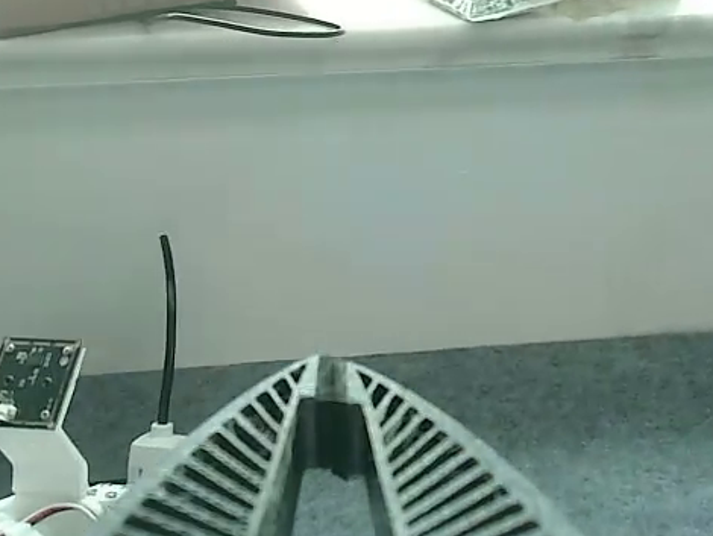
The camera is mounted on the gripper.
1. How far is the point at (316, 29) from me, looking through this camera? Use a full sentence.
Measured from the camera, the point at (316, 29) is 0.364 meters away.
2. Which one's nearer, the point at (472, 17) or the point at (15, 261)? Use a full sentence.
Between the point at (472, 17) and the point at (15, 261), the one more in the foreground is the point at (472, 17).
3. What's the distance between the point at (425, 368) and the point at (15, 261)? Use a full sentence.
The actual distance between the point at (425, 368) and the point at (15, 261) is close to 0.304 meters.
4. Straight-line distance, the point at (701, 415) to the point at (316, 29)? Use a full sentence.
The straight-line distance between the point at (701, 415) and the point at (316, 29) is 0.370 meters.
5. I want to know how far the point at (472, 17) is from the point at (35, 223). Use a full sentence.
The Euclidean distance from the point at (472, 17) to the point at (35, 223) measures 0.317 meters.
